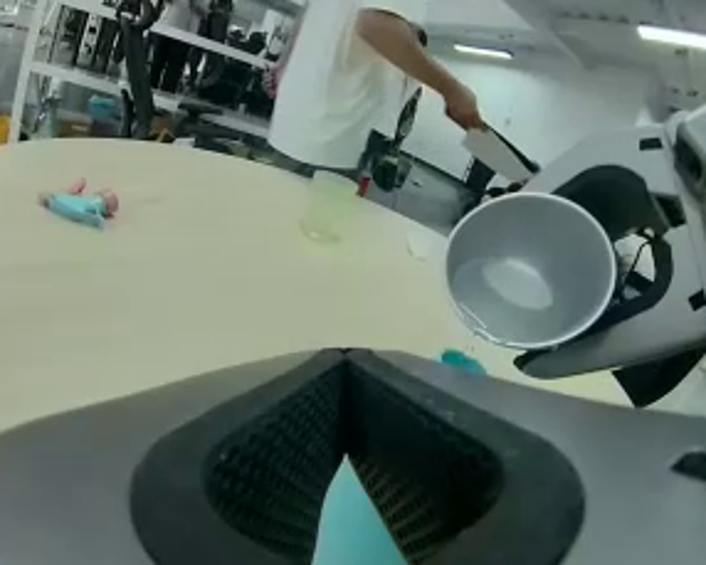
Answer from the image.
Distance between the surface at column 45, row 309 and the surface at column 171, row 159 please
I get 19.8 inches.
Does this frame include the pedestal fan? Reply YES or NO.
NO
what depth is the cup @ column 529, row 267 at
7.6 inches from the camera.
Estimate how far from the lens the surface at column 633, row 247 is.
Estimated at 119.0 inches.
